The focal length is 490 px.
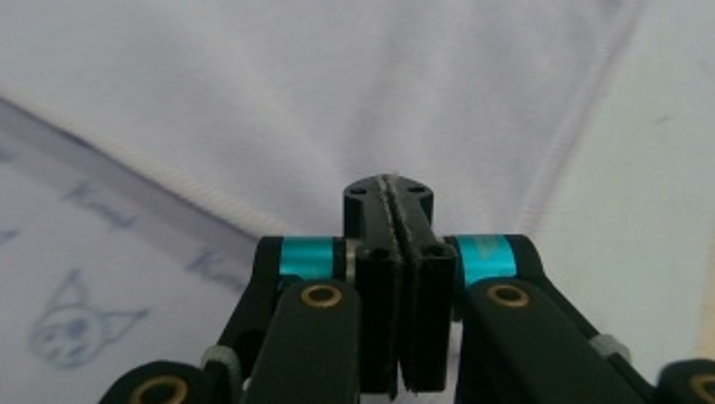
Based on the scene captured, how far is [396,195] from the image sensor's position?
10.7 cm

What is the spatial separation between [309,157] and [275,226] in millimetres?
35

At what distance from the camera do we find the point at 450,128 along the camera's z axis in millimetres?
184

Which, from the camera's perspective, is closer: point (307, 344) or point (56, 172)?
point (307, 344)

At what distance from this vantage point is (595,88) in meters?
0.201

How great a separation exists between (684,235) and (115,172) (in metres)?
0.192

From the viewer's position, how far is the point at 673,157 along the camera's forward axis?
18.3cm

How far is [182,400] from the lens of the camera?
0.054 m

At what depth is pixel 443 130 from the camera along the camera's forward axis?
0.184 meters

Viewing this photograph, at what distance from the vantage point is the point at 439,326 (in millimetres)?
82

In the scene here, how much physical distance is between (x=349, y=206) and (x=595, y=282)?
0.090 m

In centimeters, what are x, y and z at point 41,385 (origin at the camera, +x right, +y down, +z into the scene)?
(-8.2, 4.8, 12.0)

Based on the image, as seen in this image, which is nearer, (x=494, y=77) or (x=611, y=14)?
(x=494, y=77)

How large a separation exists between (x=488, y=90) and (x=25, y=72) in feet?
0.615

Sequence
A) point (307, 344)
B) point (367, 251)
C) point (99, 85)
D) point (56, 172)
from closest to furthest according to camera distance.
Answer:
point (307, 344), point (367, 251), point (56, 172), point (99, 85)

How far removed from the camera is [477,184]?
17.1 centimetres

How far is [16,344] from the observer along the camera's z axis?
126mm

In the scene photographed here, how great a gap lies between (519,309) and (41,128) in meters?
0.179

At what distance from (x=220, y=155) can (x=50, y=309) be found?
0.072m

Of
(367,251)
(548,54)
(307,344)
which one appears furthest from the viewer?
(548,54)

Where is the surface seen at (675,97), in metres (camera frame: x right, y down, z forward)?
(0.128, -0.042, 0.201)

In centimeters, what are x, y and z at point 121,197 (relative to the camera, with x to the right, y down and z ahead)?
(-7.8, -0.1, 15.6)

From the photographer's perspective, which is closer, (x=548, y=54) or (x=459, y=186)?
(x=459, y=186)
